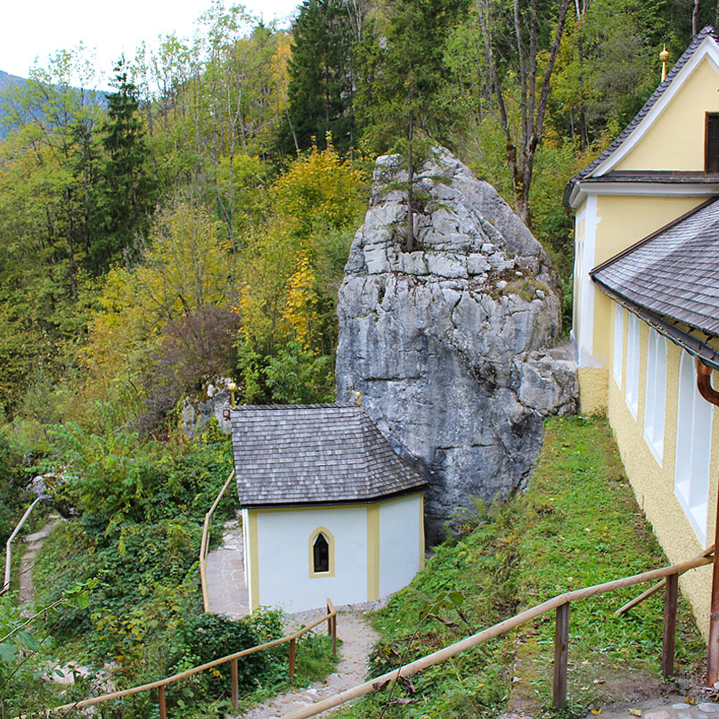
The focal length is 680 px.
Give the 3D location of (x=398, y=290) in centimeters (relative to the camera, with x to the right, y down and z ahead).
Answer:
(96, -168, 1661)

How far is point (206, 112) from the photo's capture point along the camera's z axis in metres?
42.2

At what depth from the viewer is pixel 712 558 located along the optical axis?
16.2ft

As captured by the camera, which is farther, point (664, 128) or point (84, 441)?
point (84, 441)

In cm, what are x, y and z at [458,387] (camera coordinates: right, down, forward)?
(238, 67, 1631)

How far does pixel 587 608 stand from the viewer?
6391 millimetres

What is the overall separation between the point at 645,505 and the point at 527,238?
31.7 ft

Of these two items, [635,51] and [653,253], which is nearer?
[653,253]

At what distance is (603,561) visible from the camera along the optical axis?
761 centimetres

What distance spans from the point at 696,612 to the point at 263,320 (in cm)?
1900

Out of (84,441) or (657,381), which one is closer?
(657,381)

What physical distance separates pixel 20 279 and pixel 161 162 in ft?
33.5

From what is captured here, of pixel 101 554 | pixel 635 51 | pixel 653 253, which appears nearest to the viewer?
pixel 653 253

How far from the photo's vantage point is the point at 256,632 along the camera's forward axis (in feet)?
37.2

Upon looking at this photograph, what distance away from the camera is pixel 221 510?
18875 millimetres

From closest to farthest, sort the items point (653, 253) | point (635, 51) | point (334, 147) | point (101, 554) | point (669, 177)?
point (653, 253) < point (669, 177) < point (101, 554) < point (635, 51) < point (334, 147)

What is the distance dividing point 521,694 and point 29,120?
4286cm

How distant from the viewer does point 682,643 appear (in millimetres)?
5559

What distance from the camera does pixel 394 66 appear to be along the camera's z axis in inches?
647

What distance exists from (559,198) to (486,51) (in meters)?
6.38

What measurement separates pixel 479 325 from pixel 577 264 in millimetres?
3582

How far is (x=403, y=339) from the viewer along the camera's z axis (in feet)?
54.8

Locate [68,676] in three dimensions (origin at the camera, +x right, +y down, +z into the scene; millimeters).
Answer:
(-5336, 5809, 12391)
